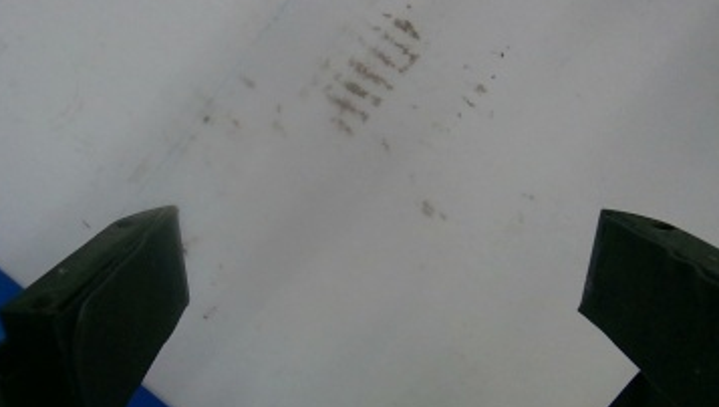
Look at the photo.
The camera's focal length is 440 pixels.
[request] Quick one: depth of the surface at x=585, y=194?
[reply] Approx. 26.0 cm
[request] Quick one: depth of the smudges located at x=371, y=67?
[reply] Approx. 25.0 cm
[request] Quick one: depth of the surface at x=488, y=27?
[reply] Approx. 25.2 cm
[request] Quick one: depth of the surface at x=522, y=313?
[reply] Approx. 26.2 cm
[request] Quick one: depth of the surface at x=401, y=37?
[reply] Approx. 25.0 cm
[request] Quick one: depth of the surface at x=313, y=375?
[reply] Approx. 25.8 cm
